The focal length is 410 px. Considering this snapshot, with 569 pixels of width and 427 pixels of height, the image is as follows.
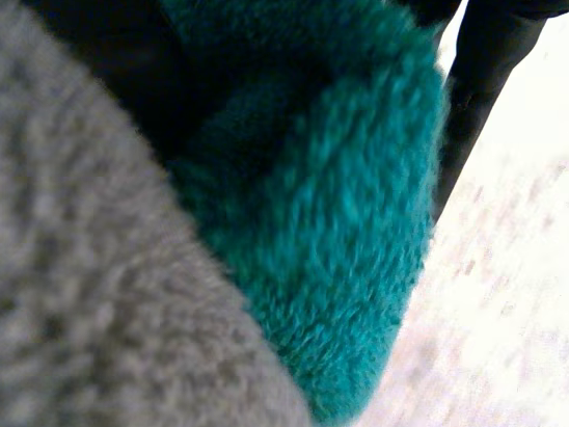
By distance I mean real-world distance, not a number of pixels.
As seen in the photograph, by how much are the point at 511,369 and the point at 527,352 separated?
0.090 ft

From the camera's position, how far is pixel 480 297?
1.527ft

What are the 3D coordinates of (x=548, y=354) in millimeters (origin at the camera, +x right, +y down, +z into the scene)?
(297, 159, 448)

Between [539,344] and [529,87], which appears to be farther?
[529,87]

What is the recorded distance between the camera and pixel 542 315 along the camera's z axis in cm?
45.9

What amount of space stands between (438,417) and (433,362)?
0.188 feet

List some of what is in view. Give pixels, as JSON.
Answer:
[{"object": "teal fleece", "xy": [324, 186]}, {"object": "grey fleece", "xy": [65, 309]}]

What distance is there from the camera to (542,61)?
0.541m

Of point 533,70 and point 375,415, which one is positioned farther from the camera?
point 533,70

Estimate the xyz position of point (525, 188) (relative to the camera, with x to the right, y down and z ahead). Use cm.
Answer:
(29.6, -3.1, 49.6)

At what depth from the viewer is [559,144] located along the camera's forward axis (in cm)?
51.0

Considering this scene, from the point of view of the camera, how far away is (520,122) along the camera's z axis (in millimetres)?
519

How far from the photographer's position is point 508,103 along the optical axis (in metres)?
0.526

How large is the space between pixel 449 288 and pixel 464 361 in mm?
81

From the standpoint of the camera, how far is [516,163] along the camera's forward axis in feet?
1.656

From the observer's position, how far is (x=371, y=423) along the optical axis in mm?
435

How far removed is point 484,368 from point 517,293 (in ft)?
0.311
